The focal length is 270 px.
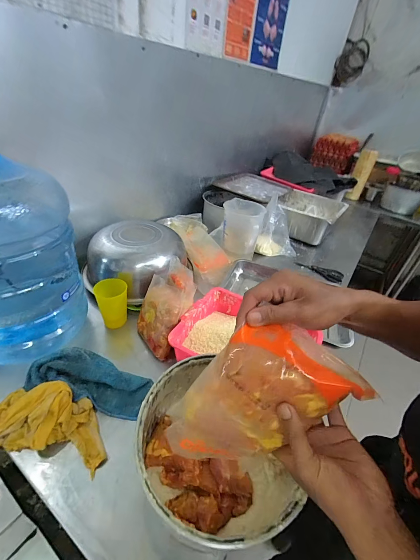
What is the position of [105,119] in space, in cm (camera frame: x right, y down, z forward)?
(-32.2, -49.6, 82.0)

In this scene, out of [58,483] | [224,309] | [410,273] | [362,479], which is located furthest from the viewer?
[410,273]

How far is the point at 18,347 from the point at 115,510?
1.156 ft

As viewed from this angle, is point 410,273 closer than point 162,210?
No

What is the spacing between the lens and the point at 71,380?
54.1cm

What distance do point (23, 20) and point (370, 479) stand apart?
3.075 ft

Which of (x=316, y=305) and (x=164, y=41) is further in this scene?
(x=164, y=41)

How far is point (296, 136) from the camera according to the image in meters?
2.163

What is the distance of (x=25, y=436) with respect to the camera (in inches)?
17.71

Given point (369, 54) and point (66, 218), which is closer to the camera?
point (66, 218)

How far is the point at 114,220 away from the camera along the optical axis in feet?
3.153

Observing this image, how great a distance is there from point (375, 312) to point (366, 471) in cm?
17.0

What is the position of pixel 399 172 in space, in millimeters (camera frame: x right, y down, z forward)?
(1130, -642, 1583)

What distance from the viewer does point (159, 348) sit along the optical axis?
612mm

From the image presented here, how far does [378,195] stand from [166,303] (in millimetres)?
1657

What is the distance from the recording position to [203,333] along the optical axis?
0.619m

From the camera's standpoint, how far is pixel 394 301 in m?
0.336

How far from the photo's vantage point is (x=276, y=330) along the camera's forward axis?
0.292m

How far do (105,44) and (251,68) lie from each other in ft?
2.356

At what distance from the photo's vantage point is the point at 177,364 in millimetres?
448

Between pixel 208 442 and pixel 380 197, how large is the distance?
6.060 ft

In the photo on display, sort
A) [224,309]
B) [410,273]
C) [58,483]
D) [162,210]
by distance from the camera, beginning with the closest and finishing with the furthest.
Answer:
1. [58,483]
2. [224,309]
3. [162,210]
4. [410,273]

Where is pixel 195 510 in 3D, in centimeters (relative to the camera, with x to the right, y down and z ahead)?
(-2.0, 31.4, 36.0)
